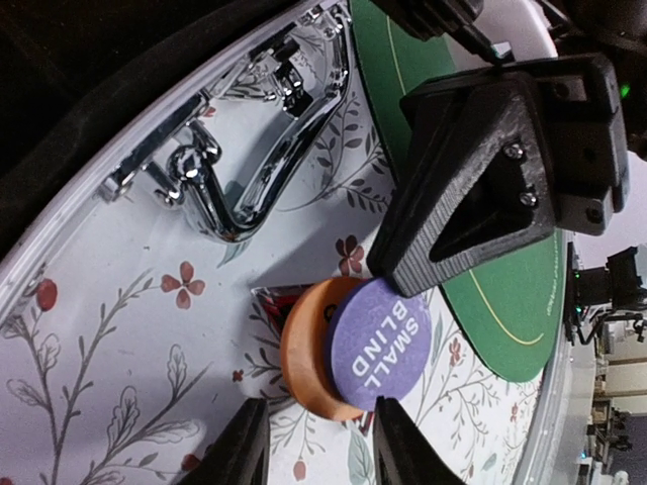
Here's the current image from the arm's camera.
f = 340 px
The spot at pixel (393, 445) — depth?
70 mm, roughly.
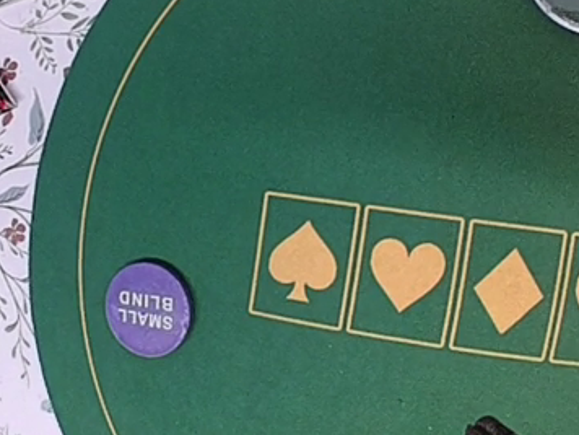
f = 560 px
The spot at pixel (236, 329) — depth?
251 mm, roughly.
